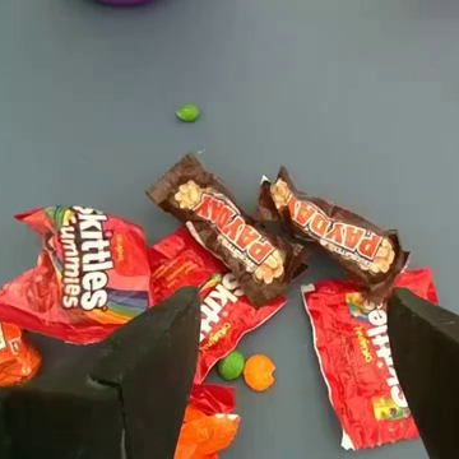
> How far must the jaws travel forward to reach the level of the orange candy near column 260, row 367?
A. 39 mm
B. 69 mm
B
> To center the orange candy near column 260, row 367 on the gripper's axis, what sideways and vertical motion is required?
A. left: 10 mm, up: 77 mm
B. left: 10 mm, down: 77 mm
B
